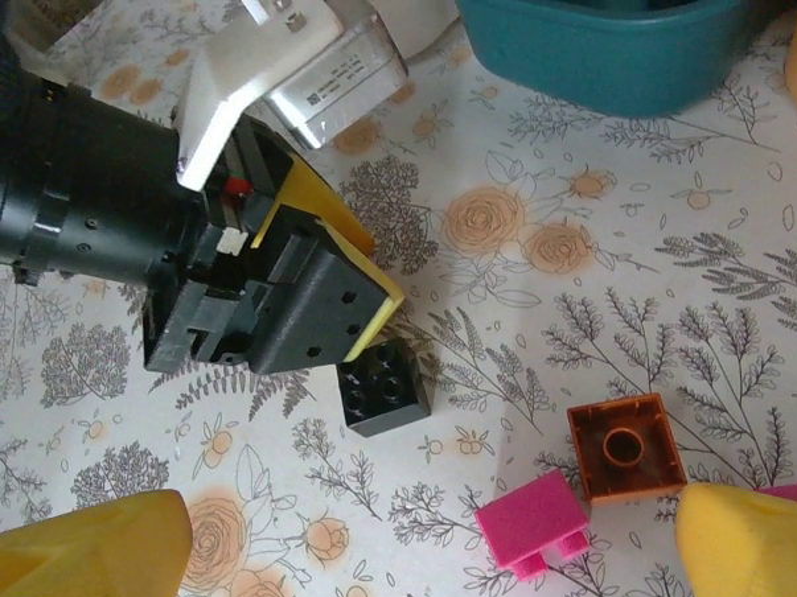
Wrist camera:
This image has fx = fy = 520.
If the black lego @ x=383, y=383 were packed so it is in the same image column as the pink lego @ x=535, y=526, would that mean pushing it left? No.
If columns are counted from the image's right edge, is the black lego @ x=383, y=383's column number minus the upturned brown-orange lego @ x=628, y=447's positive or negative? Positive.
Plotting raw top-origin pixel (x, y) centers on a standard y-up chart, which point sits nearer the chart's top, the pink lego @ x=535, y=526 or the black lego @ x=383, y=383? The pink lego.
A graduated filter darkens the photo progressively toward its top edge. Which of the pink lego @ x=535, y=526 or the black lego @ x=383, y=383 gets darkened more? The black lego.
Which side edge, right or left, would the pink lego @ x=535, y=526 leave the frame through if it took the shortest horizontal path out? Right.
